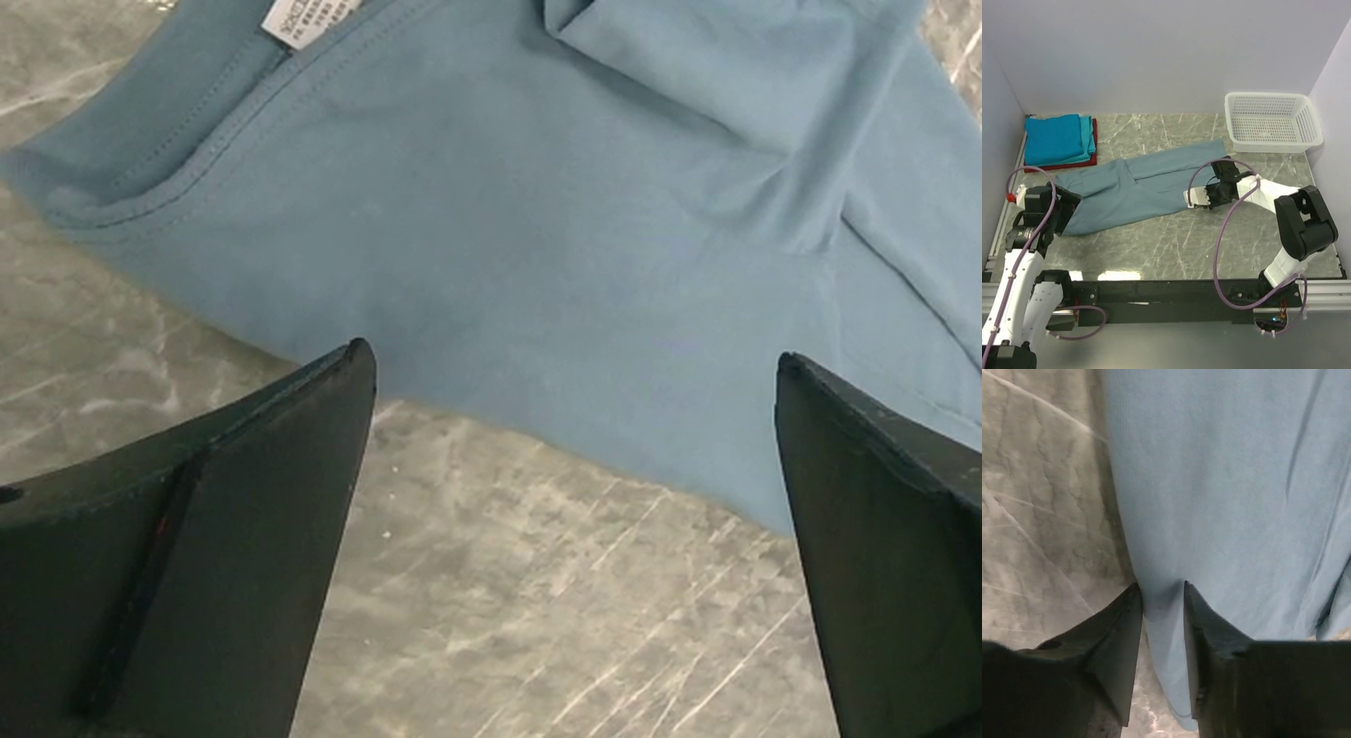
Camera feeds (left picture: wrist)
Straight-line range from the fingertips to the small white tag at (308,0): one hundred forty millimetres.
